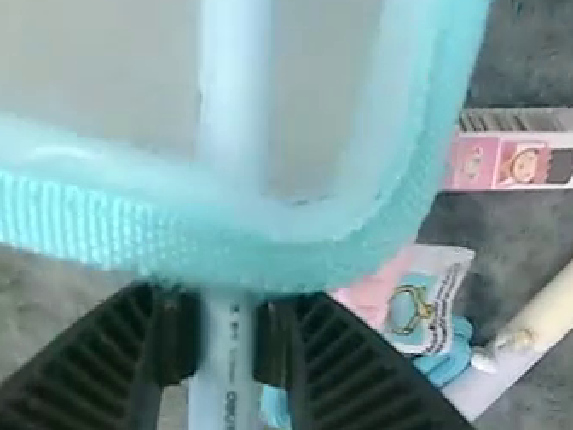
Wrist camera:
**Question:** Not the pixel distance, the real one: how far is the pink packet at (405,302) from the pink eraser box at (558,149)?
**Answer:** 62 millimeters

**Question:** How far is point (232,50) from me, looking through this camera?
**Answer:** 125 millimeters

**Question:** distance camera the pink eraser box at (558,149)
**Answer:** 190 millimeters

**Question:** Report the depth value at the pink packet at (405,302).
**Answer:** 224 millimeters

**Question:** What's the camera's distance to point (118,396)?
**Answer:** 99 millimeters

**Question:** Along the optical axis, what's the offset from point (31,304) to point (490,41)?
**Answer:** -31 millimeters

